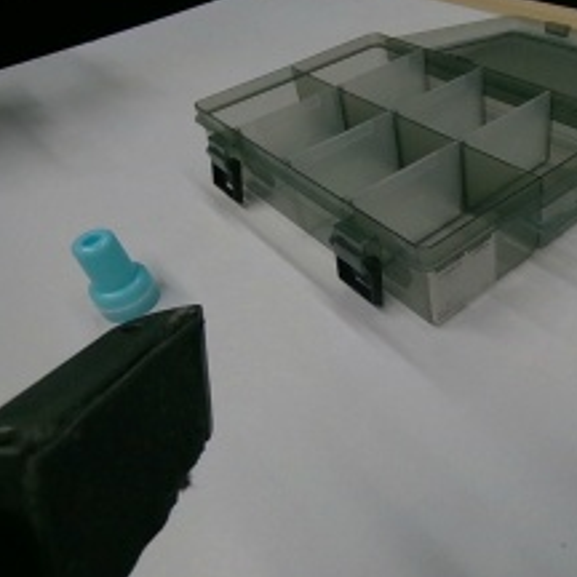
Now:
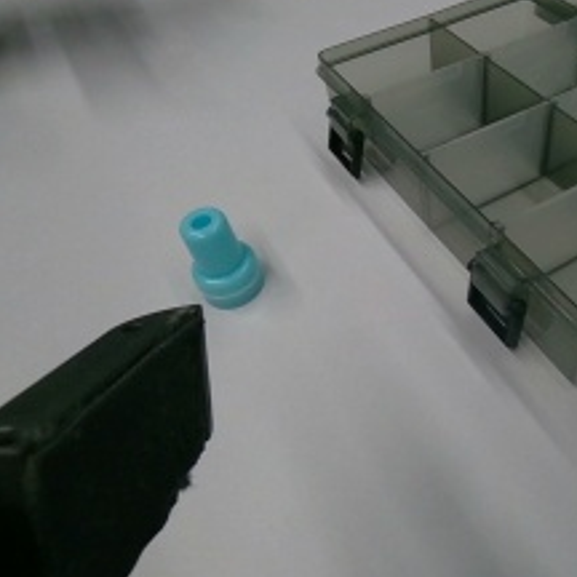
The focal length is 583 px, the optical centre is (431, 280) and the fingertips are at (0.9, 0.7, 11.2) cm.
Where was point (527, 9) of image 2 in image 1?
[379, 55]
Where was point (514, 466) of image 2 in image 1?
[387, 396]
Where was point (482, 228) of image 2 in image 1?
[334, 205]
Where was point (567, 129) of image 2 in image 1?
[410, 131]
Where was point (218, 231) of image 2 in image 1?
[107, 245]
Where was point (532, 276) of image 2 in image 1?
[379, 233]
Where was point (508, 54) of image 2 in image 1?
[359, 84]
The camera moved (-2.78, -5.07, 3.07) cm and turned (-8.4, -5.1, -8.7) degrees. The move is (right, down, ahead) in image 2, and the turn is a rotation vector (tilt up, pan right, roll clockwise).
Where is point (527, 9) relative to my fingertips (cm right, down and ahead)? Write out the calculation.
Match in image 1: (379, 55)
Lens distortion: small
Corrected for the turn = (379, 55) rotated by (8.4, 5.1, 8.7) degrees = (473, -51)
Parallax in y = -51 − 9 = -60 px
Pixels from centre = -51 − 280 = -331 px
Depth = (focal length × move down − pixels from centre × move ahead) ÷ parallax = (583 × (-5.07) − (-331) × 3.07) ÷ (-60) = (-2955.81 − (-1016.17)) ÷ (-60) = -1939.64 ÷ (-60) = 32.3 cm
Right of the camera = (x − centre x) × depth ÷ focal length = (527 − 431) × 32.3 ÷ 583 = 5.3 cm
Down from the camera = (y − centre y) × depth ÷ focal length = (9 − 280) × 32.3 ÷ 583 = -15.0 cm
From the fingertips = (right, down, depth) − fingertips = (5.3, -15.0, 32.3) − (0.9, 0.7, 11.2) = (4.4, -15.7, 21.1) cm
Between the fingers? no
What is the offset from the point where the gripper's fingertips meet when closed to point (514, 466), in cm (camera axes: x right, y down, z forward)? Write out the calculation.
Match in image 1: (387, 396)
Lens distortion: small
Corrected for the turn = (387, 396) rotated by (8.4, 5.1, 8.7) degrees = (429, 305)
Parallax in y = 305 − 466 = -161 px
Pixels from centre = 305 − 280 = 25 px
Depth = (focal length × move down − pixels from centre × move ahead) ÷ parallax = (583 × (-5.07) − 25 × 3.07) ÷ (-161) = (-2955.81 − 76.75) ÷ (-161) = -3032.56 ÷ (-161) = 18.8 cm
Right of the camera = (x − centre x) × depth ÷ focal length = (514 − 431) × 18.8 ÷ 583 = 2.7 cm
Down from the camera = (y − centre y) × depth ÷ focal length = (466 − 280) × 18.8 ÷ 583 = 6.0 cm
From the fingertips = (right, down, depth) − fingertips = (2.7, 6.0, 18.8) − (0.9, 0.7, 11.2) = (1.8, 5.3, 7.6) cm
Between the fingers? no
